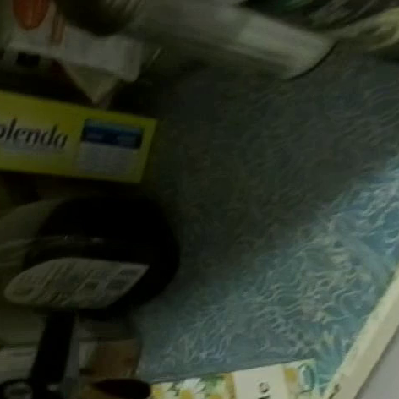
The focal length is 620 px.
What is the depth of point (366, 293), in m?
0.300
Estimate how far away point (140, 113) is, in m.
0.439
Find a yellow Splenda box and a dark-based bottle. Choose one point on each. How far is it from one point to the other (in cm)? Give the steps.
Yellow Splenda box: at (38, 136), depth ≈ 38.4 cm
Dark-based bottle: at (102, 254), depth ≈ 37.1 cm
Difference across the image ≈ 8.4 cm
Depth difference = 38.4 - 37.1 = 1.3 cm
Distance = √(difference across the image² + depth difference²) = √(8.4² + 1.3²) = 8.5 cm
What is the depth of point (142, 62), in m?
0.351
